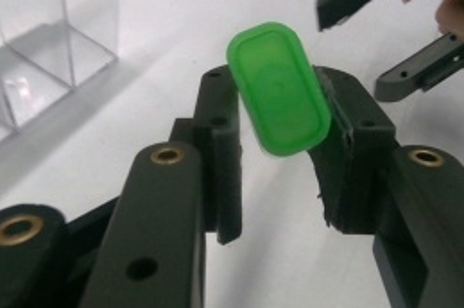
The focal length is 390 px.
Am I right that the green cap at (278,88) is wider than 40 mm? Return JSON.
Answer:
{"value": false}
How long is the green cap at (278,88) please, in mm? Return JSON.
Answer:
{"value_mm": 31}
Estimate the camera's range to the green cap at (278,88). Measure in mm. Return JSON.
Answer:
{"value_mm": 93}
